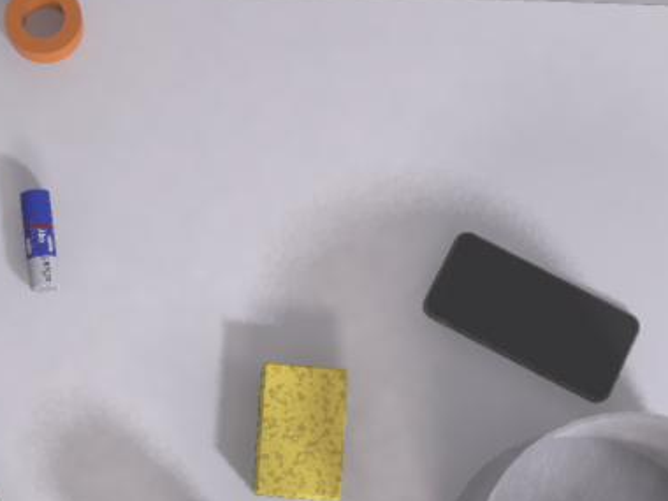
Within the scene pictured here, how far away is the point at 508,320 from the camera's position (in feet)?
2.952

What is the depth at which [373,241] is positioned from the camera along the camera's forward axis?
910mm

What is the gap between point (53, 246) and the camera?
86.8cm

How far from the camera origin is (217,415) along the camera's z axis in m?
0.870

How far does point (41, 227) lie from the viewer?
865 mm

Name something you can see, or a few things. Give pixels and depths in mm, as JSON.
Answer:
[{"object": "sponge", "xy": [301, 431], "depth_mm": 848}]

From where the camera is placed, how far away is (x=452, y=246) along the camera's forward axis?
2.980ft

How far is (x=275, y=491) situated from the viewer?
2.747 ft
